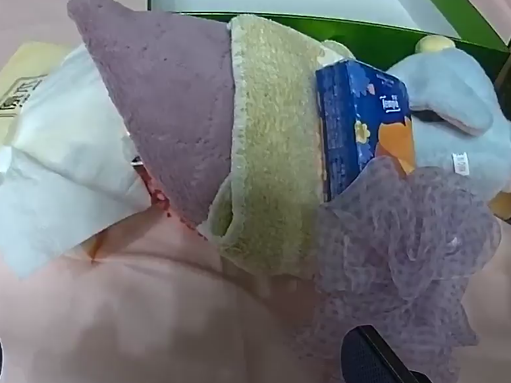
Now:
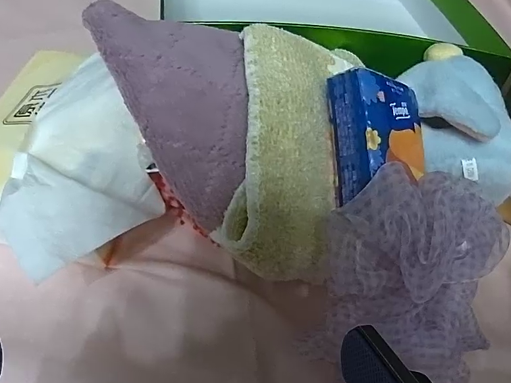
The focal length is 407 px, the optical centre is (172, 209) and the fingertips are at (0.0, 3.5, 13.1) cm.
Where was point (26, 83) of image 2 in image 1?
[12, 76]
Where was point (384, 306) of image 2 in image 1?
[372, 303]
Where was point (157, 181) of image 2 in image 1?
[143, 174]
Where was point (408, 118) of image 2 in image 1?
[398, 111]
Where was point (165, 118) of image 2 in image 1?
[151, 110]
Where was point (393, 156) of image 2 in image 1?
[383, 150]
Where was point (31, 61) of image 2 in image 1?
[17, 53]
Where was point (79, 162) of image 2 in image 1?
[64, 156]
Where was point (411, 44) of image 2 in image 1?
[403, 36]
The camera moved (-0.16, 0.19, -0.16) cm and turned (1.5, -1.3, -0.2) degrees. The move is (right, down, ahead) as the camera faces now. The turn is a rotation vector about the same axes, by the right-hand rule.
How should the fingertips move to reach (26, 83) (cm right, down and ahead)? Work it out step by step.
In image 1: (12, 76)
Lens distortion: too large to triangulate
Depth ≈ 22.2 cm
Right of the camera ≈ -8.7 cm
Down from the camera ≈ -7.5 cm
Offset = (right, down, depth) - fingertips = (-8.7, -7.5, 22.2) - (0.0, 3.5, 13.1) = (-8.7, -11.0, 9.1) cm
Between the fingers? no
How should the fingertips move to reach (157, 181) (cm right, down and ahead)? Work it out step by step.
In image 1: (143, 174)
Lens distortion: small
Without the rotation = (143, 174) rotated by (-1.5, 1.3, 0.2) degrees = (152, 185)
Shift in x = 152 - 157 = -5 px, too small to triangulate
Depth ≈ 20.0 cm
Right of the camera = (x - centre x) · depth / focal length = (157 - 172) · 20.0 / 407 = -0.7 cm
Down from the camera = (y - centre y) · depth / focal length = (181 - 209) · 20.0 / 407 = -1.4 cm
Offset = (right, down, depth) - fingertips = (-0.7, -1.4, 20.0) - (0.0, 3.5, 13.1) = (-0.7, -4.9, 6.9) cm
Between the fingers? no
